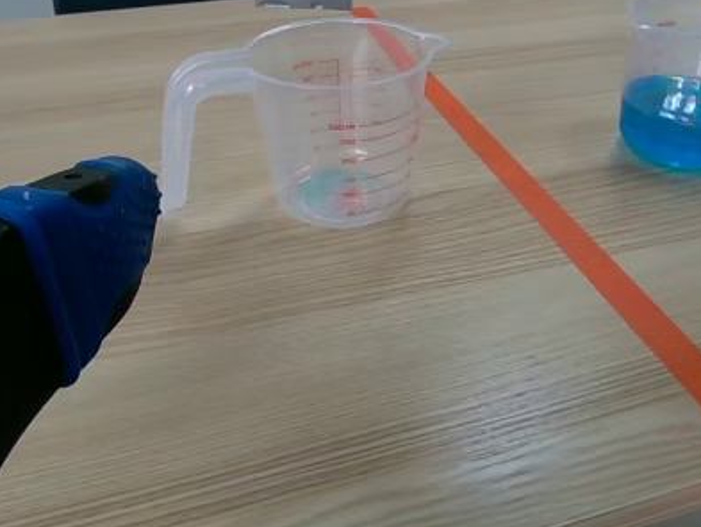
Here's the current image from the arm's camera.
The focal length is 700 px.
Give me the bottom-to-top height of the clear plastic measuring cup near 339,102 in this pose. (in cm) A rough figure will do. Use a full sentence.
In this pose, the height of the clear plastic measuring cup near 339,102 is 8 centimetres.
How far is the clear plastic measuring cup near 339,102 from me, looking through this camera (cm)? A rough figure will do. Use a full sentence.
The depth of the clear plastic measuring cup near 339,102 is 32 centimetres.
